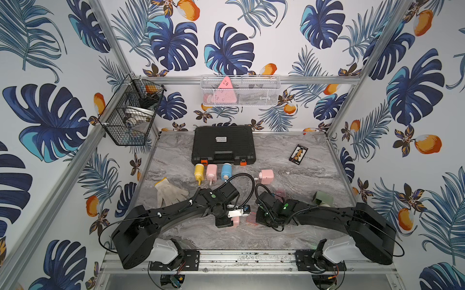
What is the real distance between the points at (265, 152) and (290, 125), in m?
0.293
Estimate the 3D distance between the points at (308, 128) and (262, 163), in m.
0.465
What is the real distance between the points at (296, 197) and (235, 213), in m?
0.387
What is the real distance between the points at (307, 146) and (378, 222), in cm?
75.9
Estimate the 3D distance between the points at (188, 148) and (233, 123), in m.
0.343
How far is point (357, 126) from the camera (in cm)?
99.8
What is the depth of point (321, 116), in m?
1.174
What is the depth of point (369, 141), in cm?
90.0
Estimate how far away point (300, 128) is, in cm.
127.6
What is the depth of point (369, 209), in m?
0.471
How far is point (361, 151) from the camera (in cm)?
96.1
